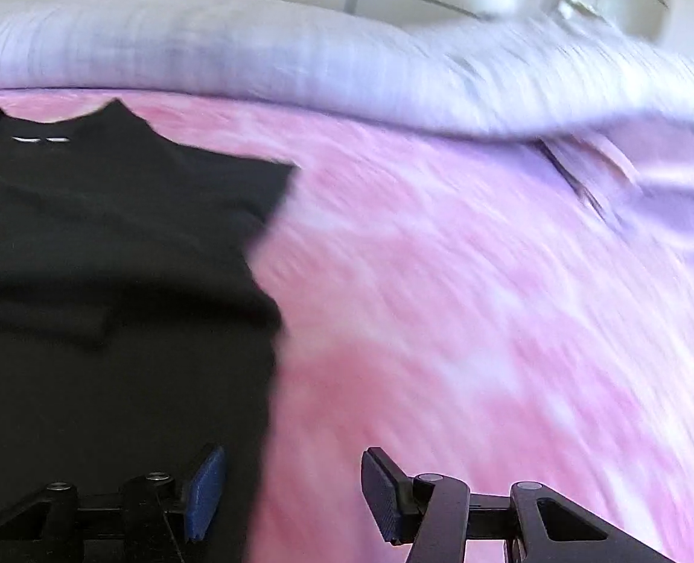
Would you say point (x=151, y=486) lies more than 6.9 in from where the camera is?
A: No B: Yes
Answer: A
Is point (x=111, y=74) nearer the camera than point (x=484, y=48) is?
A: No B: Yes
Answer: B
What depth would a depth sensor at the camera report for point (x=261, y=61)?
A: 29.2 in B: 18.8 in
Answer: B
Tell me the distance from the camera to point (x=262, y=26).
A: 18.0 in B: 5.2 in C: 9.7 in
Answer: A
Length of the straight line joining point (x=525, y=535) and point (x=262, y=26)?
A: 37.5 in B: 21.0 in
Answer: B
Camera-to-point (x=525, y=535) range?
A: 2.6 in B: 1.3 in C: 1.8 in
Answer: A
Please tell me the depth of point (x=108, y=514) as seen from the camera.
A: 5.7 in B: 2.8 in C: 1.3 in D: 11.9 in
Answer: B
how far between point (x=151, y=486) and point (x=111, y=74)
A: 38.9 in B: 20.2 in C: 10.5 in
Answer: B
